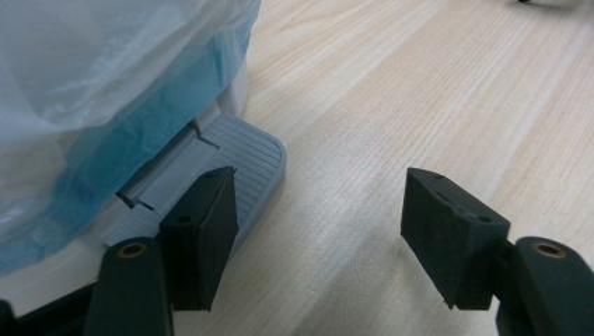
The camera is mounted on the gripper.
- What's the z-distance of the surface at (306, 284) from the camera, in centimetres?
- 10.9cm.
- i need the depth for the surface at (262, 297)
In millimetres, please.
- Maybe 107mm.
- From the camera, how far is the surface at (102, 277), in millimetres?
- Approximately 58mm.
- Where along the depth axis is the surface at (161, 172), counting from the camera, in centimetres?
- It's roughly 12.0cm from the lens.
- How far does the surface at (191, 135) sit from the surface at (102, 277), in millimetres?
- Roughly 80mm.
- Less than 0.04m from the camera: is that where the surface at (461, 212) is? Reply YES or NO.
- NO
